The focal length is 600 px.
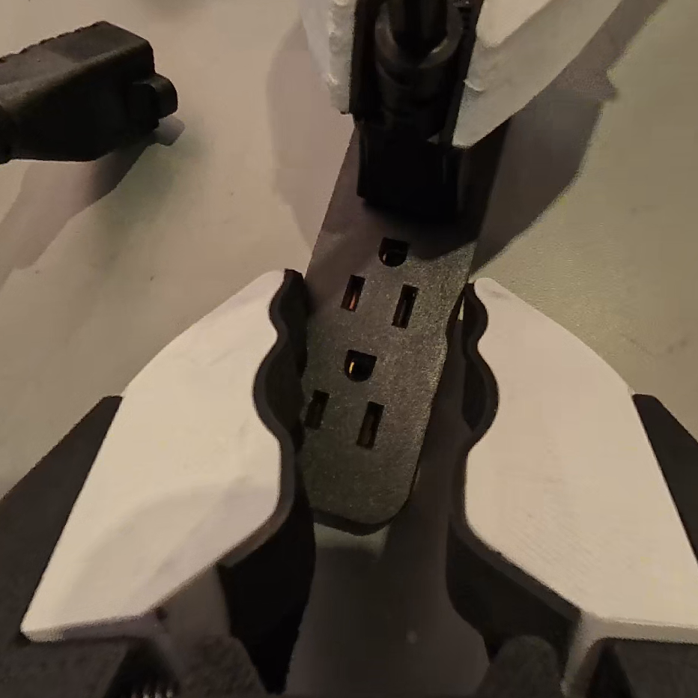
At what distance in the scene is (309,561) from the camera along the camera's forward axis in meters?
0.135

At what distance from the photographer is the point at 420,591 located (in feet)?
0.495

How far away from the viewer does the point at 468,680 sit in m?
0.146

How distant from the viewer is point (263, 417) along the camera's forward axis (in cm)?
9.1

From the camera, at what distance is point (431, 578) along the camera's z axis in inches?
5.96

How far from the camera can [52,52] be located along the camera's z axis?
15.8 cm

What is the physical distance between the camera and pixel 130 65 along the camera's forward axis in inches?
6.46

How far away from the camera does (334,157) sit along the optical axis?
0.178 metres
